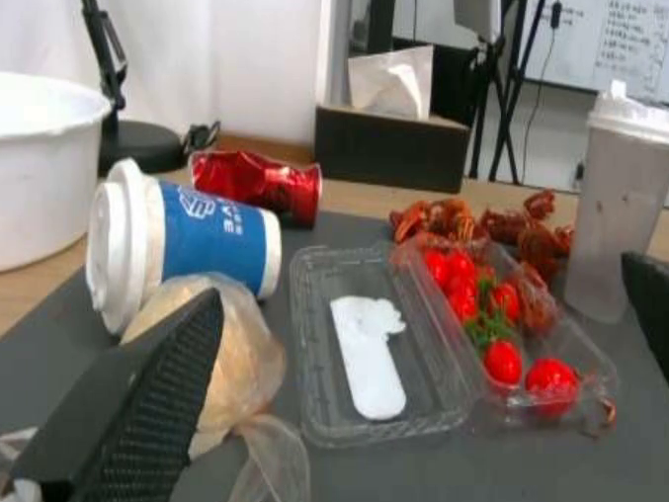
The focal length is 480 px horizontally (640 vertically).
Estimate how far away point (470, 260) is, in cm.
45.7
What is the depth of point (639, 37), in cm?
245.4
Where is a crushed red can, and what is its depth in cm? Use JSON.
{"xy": [246, 177], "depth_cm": 50.3}
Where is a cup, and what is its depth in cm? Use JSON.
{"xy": [637, 144], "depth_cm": 39.9}
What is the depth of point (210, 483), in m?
0.25
